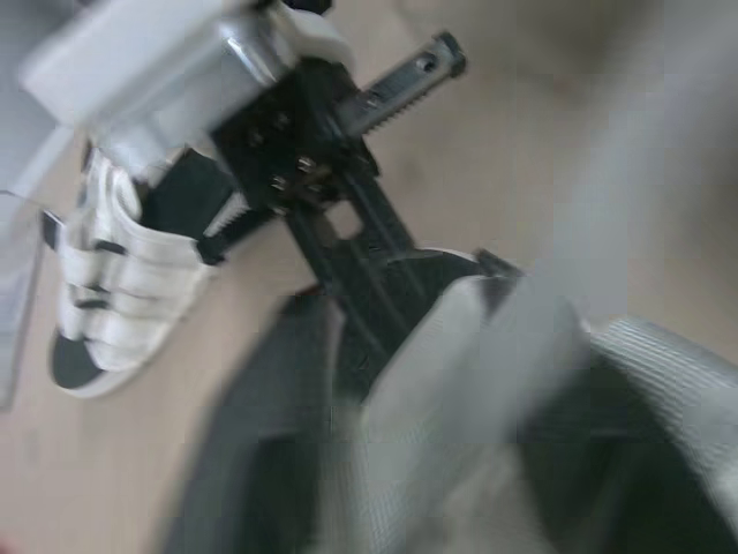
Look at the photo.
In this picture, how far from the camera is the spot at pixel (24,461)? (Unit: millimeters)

381 millimeters

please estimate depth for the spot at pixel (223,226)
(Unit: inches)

6.8 inches

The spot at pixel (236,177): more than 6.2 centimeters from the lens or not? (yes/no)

yes

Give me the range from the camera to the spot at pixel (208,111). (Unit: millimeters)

92 millimeters

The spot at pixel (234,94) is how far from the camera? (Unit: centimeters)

9.2 centimeters

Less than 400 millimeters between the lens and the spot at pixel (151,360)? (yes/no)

yes

